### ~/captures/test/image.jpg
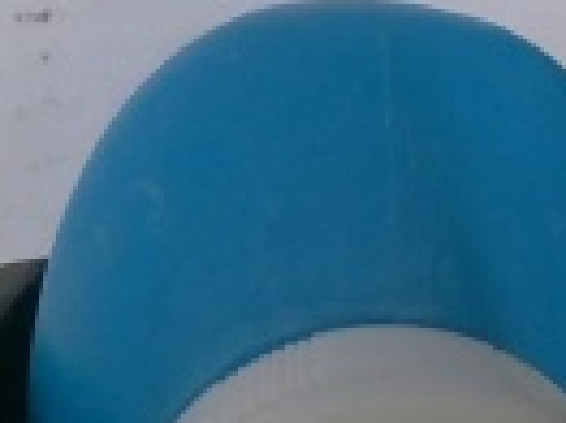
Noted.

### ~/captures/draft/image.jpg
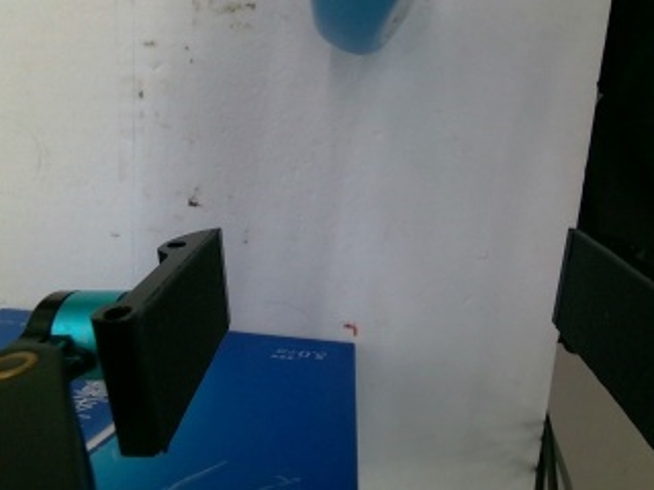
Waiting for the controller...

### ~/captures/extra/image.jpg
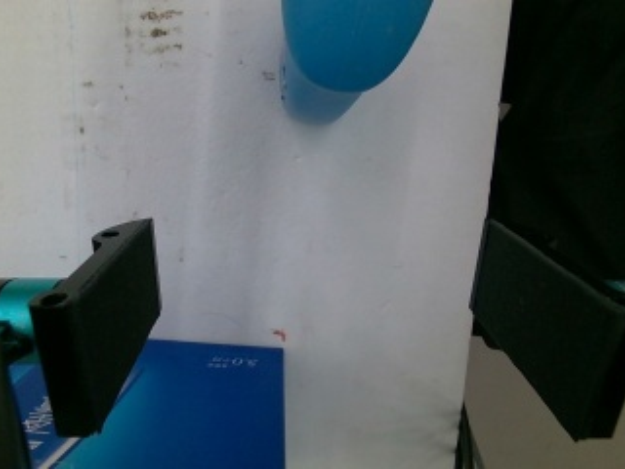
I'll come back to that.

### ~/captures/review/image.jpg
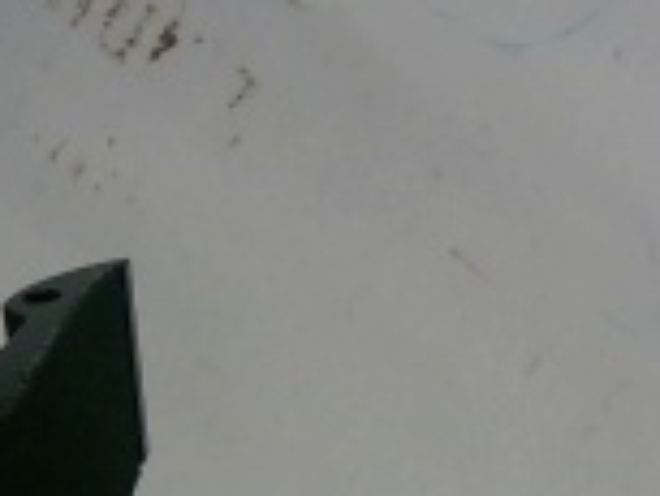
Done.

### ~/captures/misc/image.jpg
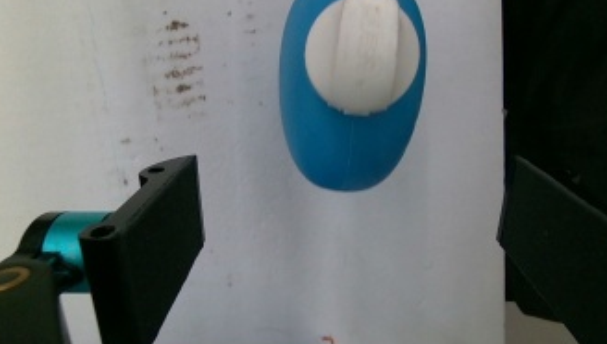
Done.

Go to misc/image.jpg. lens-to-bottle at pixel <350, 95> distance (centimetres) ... 11
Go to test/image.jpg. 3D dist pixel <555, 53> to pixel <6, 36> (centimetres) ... 13
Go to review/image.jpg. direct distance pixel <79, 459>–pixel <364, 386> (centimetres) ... 23
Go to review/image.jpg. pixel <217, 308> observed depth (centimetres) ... 33
